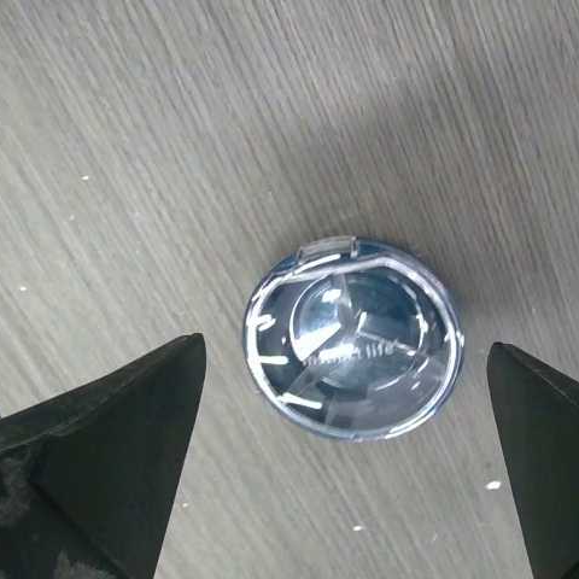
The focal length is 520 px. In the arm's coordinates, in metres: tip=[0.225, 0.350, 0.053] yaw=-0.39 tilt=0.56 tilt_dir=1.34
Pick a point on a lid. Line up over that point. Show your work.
Lid: pixel (354, 334)
Spot straight below the gripper: (348, 322)
Gap right in the image ≈ 0.002 m
Gap up in the image ≈ -0.005 m
Image right, in the arm's axes = (cos(yaw), sin(yaw)) = (cos(-0.39), sin(-0.39)) = (0.925, -0.380)
Image up, in the arm's axes = (-sin(yaw), cos(yaw)) = (0.380, 0.925)
Move = gap right × image right + gap up × image up = 0.002 × (0.925, -0.380) + (-0.005) × (0.380, 0.925) = (0.000, -0.005) m
Target = tip + move = (0.225, 0.350) + (0.000, -0.005) = (0.225, 0.345) m
Length of the move = √(0.000² + (-0.005)²) = 0.005 m
Already lined up (within 0.02 m)? 0.005 < 0.02, so yes
